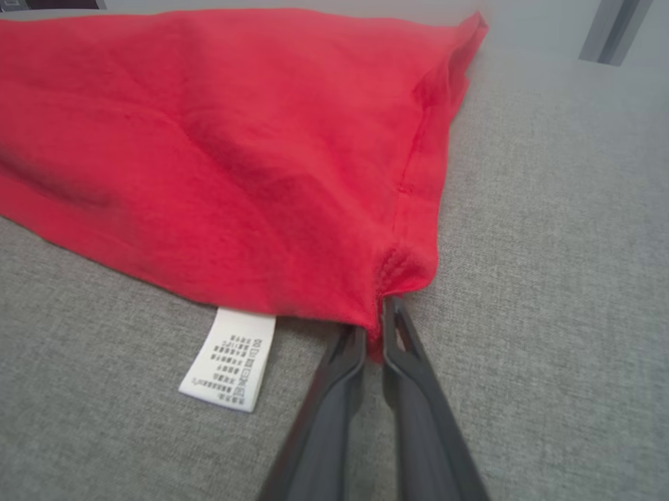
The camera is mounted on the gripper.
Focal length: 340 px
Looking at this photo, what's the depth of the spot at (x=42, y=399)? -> 4.7 inches.
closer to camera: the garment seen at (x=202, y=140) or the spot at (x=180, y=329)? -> The spot at (x=180, y=329).
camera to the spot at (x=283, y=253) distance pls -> 4.8 inches.
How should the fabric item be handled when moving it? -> Grip it firmly by an edge and lift it slowly so it doesn't slip or bunch up.
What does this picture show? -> A dark two-fingered gripper is at the edge of a piece of red fabric with a white printed tag, which lies on a grey textured surface.
